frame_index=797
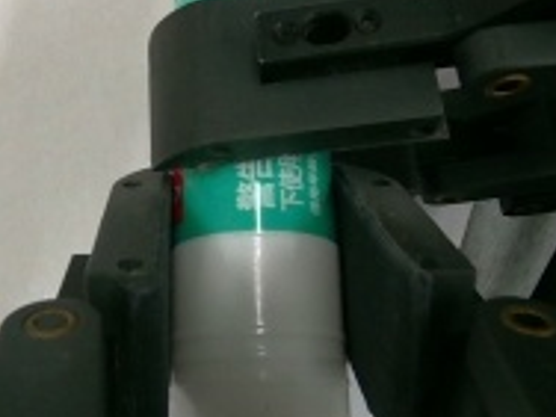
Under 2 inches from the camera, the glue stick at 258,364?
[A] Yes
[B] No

[B] No

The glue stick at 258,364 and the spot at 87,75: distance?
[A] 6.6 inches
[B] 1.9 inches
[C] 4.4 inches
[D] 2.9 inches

[C] 4.4 inches

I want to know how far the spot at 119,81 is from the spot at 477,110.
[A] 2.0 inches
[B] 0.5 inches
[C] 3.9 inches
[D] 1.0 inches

[C] 3.9 inches

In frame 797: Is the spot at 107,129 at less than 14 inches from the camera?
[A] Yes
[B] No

[A] Yes

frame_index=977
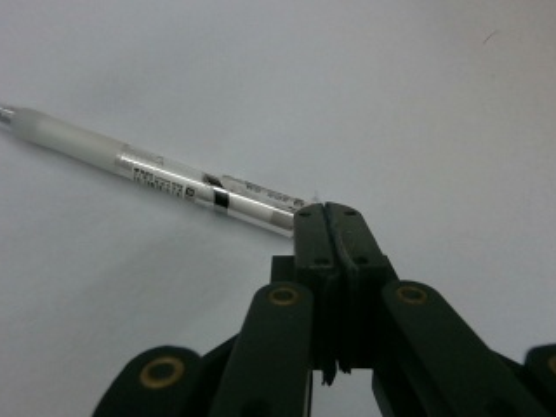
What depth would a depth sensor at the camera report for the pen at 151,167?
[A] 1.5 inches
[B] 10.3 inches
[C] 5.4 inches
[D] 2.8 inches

[C] 5.4 inches

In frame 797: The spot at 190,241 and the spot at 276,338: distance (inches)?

0.6 inches

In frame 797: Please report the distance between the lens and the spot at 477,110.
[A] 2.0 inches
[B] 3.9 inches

[B] 3.9 inches

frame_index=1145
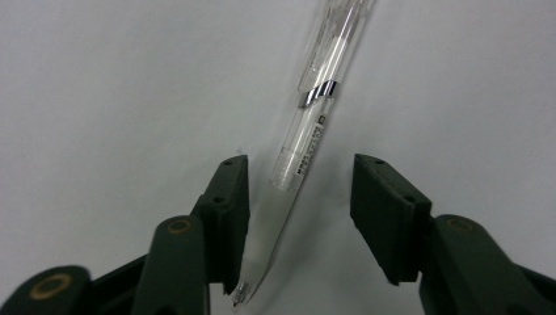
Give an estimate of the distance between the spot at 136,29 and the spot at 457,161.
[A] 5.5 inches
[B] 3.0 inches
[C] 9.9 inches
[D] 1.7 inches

[A] 5.5 inches

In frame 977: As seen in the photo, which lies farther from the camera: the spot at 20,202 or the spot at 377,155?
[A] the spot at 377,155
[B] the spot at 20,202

[A] the spot at 377,155

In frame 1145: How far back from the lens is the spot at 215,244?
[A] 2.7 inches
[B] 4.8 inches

[A] 2.7 inches

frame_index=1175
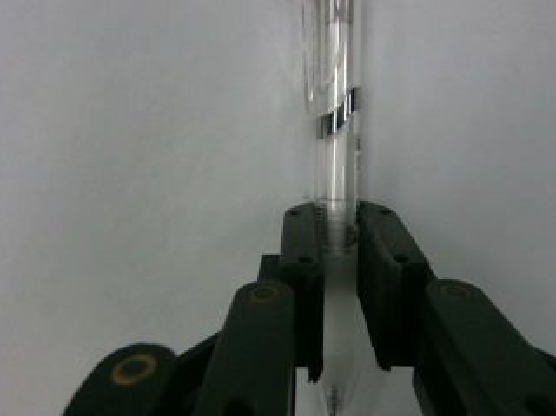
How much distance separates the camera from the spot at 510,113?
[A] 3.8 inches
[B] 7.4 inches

[A] 3.8 inches

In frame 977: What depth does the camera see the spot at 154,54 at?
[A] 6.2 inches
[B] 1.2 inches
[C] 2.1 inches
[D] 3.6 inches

[A] 6.2 inches

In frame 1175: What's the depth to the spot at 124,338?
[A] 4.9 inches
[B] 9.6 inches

[A] 4.9 inches

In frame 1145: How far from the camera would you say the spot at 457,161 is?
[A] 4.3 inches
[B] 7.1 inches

[A] 4.3 inches

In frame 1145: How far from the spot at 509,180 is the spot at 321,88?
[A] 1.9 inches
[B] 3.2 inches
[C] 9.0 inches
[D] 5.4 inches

[B] 3.2 inches

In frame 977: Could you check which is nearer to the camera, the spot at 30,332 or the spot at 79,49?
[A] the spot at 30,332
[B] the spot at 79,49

[A] the spot at 30,332

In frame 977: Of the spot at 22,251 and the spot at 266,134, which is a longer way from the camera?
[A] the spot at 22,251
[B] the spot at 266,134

[B] the spot at 266,134

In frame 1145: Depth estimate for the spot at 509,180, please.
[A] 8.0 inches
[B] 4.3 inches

[B] 4.3 inches

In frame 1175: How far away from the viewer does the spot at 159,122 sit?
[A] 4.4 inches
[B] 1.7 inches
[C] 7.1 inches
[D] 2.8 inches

[A] 4.4 inches

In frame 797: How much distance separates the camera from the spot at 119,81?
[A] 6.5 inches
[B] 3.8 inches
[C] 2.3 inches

[A] 6.5 inches

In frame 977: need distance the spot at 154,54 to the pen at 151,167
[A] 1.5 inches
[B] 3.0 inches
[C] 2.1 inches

[C] 2.1 inches

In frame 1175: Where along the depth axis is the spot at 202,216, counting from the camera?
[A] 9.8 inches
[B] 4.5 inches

[B] 4.5 inches

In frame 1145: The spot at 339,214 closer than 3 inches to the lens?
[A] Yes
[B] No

[B] No

